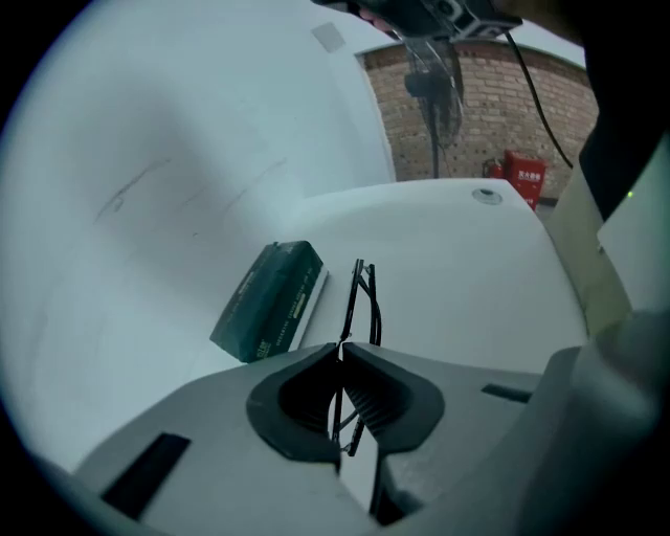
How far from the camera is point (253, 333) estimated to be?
0.136m

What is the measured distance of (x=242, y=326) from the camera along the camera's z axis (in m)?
0.141

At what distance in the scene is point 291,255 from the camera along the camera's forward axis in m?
0.185

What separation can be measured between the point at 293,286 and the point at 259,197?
1.016 ft

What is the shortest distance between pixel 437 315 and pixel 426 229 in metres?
0.148

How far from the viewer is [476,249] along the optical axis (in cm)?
18.8

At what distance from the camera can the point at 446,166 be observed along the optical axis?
113.7cm

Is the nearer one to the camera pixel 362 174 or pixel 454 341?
pixel 454 341

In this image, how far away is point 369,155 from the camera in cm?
112.1

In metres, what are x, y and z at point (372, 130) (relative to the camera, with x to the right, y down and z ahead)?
(0.275, -1.042, 0.977)

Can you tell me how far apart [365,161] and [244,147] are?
1.069 metres

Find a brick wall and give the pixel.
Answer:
(482, 115)

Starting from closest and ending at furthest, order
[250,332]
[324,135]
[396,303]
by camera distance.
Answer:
[250,332] < [396,303] < [324,135]

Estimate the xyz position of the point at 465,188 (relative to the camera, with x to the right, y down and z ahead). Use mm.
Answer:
(284, -170, 270)

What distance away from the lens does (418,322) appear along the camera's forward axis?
0.539 feet

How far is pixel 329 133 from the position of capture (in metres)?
0.640

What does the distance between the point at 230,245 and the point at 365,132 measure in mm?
1282

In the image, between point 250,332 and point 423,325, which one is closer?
point 250,332
